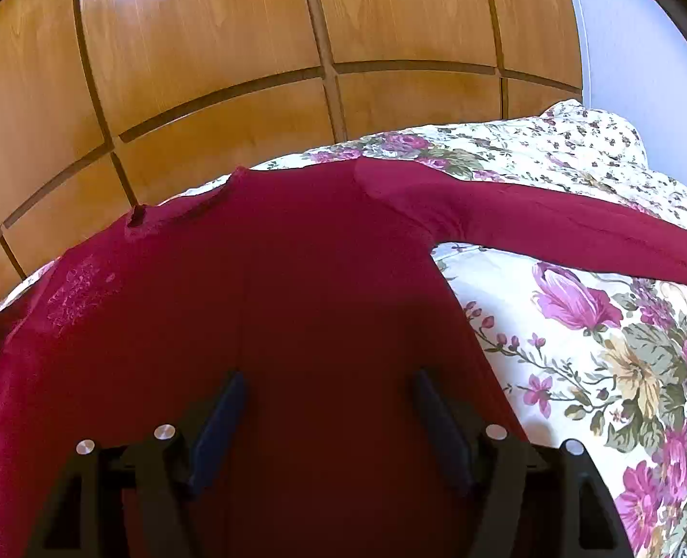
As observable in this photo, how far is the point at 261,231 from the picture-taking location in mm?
205

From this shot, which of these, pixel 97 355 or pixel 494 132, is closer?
pixel 97 355

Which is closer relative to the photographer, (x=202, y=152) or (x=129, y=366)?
(x=129, y=366)

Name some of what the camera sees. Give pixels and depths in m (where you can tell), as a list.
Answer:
- wooden panelled wall (232, 75): 0.364 m
- floral bedspread (593, 363)
- sweater (256, 291): 0.159 m

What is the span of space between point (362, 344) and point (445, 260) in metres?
0.081

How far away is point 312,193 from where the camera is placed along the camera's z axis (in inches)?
9.40

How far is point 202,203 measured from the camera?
256mm

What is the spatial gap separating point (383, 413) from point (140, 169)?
0.522 meters

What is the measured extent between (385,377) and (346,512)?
56 millimetres

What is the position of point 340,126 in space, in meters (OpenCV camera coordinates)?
(-0.003, -0.264, 0.466)

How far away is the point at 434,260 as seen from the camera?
6.91 inches

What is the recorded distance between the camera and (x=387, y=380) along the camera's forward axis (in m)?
0.113

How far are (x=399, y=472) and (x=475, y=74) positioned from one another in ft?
2.182

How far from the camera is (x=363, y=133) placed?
0.484 meters

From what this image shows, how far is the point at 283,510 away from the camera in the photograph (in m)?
0.075

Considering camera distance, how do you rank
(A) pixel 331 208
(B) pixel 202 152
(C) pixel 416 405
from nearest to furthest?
(C) pixel 416 405, (A) pixel 331 208, (B) pixel 202 152

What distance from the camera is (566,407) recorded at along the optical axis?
0.088m

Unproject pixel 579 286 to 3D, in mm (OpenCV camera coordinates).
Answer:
(147, 1, 142)
